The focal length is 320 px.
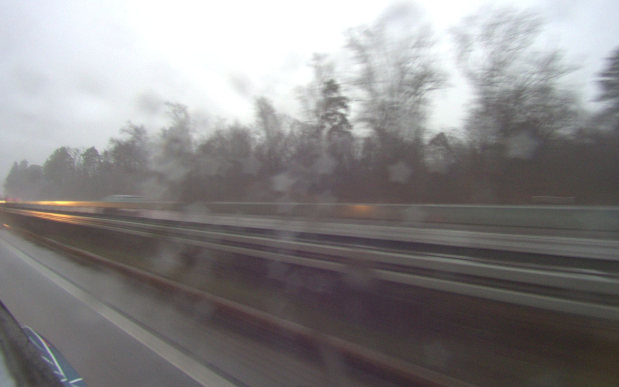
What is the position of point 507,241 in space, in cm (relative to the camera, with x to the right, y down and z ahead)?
(202, 48, 321)

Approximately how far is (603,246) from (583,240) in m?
0.32

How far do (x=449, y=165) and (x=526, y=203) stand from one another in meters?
29.7

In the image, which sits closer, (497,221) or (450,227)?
(497,221)

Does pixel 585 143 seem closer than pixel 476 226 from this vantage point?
No

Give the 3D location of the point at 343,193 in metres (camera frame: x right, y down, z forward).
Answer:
(0.50, 0.02, 4.11)

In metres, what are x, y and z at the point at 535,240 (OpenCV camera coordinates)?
(2.14, 0.44, 2.99)

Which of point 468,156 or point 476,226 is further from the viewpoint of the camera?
point 468,156

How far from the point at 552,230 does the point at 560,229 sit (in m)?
0.13

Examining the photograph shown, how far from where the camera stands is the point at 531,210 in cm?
283

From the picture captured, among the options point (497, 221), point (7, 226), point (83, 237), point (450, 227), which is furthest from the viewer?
point (7, 226)

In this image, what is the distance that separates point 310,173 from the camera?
4.67 m

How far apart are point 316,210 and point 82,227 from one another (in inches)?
404

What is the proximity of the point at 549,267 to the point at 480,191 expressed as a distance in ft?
92.4

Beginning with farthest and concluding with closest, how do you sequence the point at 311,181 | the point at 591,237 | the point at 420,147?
the point at 420,147 → the point at 311,181 → the point at 591,237

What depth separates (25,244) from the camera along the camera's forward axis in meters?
11.4

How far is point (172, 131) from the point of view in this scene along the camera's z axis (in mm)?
60050

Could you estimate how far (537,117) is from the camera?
86.7 feet

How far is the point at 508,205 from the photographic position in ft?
9.91

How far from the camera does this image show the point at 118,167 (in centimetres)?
6741

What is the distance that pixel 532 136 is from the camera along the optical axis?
84.2 ft

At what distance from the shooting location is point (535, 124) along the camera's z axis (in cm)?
2695

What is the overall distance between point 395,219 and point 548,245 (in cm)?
144
